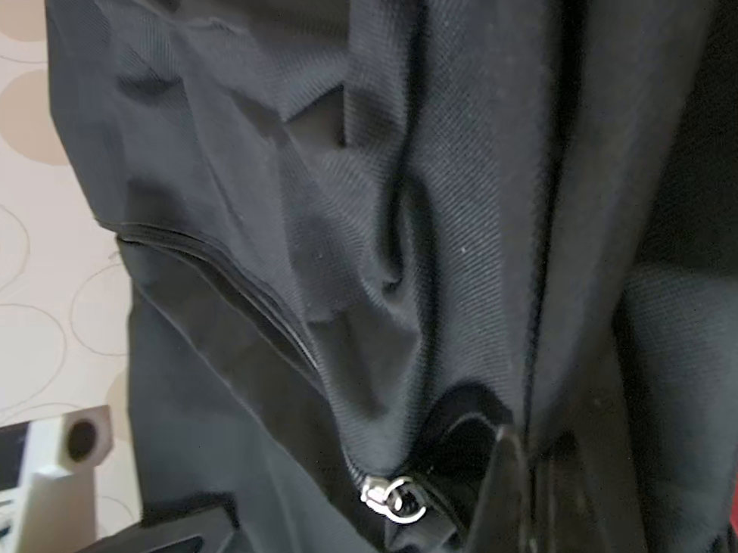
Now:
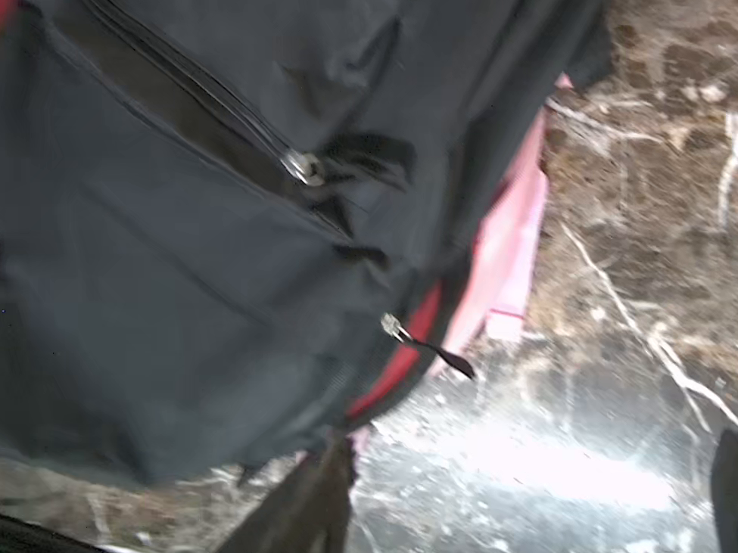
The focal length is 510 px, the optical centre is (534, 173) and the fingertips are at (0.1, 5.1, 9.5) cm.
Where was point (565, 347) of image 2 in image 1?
out of view
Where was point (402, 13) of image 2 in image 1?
[397, 173]
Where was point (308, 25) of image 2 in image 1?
[316, 225]
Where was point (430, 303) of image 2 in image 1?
out of view
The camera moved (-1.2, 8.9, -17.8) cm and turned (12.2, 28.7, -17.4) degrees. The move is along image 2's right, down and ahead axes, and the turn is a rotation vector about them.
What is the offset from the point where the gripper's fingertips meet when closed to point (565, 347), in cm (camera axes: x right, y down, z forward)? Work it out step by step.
In image 1: out of view, so can't triangulate
Depth ~ 35.4 cm
Right of the camera ~ 2.1 cm
Down from the camera ~ 11.3 cm
From the fingertips = (right, down, depth) - fingertips = (2.1, 11.3, 35.4) - (0.1, 5.1, 9.5) = (2.0, 6.2, 25.9) cm
Between the fingers? no
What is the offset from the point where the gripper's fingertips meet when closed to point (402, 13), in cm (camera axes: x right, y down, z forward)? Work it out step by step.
In image 1: (397, 173)
Lens distortion: small
Without the rotation = (397, 173) rotated by (-12.2, -28.7, 17.4) degrees = (34, 198)
Disparity in x = 34 - 402 = -368 px
Pixels from centre = 34 - 534 = -500 px
Depth = (focal length * move right - pixels from centre * move ahead) / disparity = (510 * (-1.2) - (-500) * (-17.8)) / (-368) = (-612 - 8900) / (-368) = -9512 / (-368) = 25.8 cm
Right of the camera ~ -6.7 cm
Down from the camera ~ -7.6 cm
From the fingertips = (right, down, depth) - fingertips = (-6.7, -7.6, 25.8) - (0.1, 5.1, 9.5) = (-6.8, -12.7, 16.3) cm
Between the fingers? no
